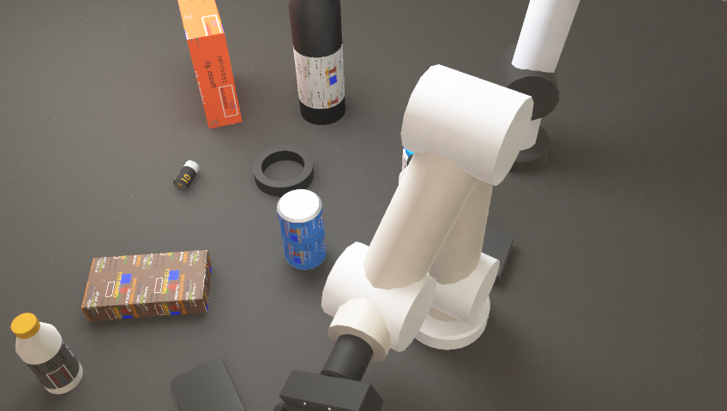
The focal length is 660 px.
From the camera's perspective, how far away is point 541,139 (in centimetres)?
118.1

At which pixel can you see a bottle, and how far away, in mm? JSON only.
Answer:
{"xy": [46, 354], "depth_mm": 842}

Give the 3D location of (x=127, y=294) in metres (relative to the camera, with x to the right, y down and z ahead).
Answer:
(-0.346, 0.130, 0.973)

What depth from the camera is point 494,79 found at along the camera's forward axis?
135.6 cm

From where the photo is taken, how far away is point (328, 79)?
1.194m

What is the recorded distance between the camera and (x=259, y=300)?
1006mm

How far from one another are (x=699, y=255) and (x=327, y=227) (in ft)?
1.953

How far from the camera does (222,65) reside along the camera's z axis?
1.175 m

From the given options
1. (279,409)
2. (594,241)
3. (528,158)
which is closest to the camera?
(279,409)

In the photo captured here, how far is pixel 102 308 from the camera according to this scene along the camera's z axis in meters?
0.964

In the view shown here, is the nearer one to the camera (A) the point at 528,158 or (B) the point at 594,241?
(B) the point at 594,241

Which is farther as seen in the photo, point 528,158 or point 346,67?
point 346,67

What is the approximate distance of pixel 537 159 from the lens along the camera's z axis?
1159mm

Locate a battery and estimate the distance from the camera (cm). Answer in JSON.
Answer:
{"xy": [186, 175], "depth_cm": 115.1}

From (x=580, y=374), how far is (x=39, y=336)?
0.714m

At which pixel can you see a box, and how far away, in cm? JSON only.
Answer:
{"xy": [147, 285], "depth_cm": 98.2}

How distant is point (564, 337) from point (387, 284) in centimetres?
34.2

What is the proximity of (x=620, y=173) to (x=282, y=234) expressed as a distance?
609mm

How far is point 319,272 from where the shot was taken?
3.406 ft

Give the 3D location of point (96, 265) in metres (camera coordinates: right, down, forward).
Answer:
(-0.406, 0.091, 1.009)
